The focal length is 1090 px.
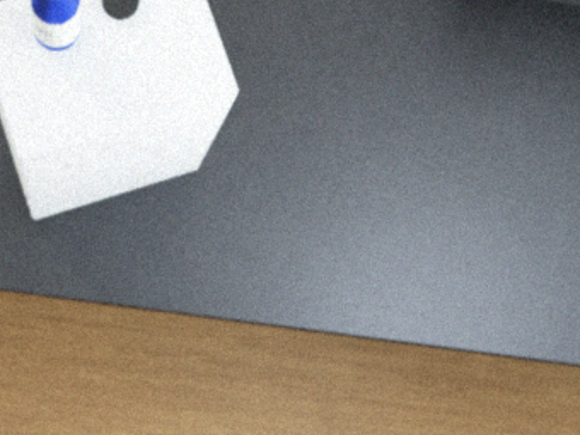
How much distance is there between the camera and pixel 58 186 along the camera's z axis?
1.32m

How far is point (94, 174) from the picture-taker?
133.0 centimetres

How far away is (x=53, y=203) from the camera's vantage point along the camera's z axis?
55.98 inches

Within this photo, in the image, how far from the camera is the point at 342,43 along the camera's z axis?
1.62 metres

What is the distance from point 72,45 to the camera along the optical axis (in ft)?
3.77

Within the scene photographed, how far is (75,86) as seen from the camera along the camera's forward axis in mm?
1143

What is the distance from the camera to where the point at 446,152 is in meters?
1.62

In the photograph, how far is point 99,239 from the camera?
1.50 meters
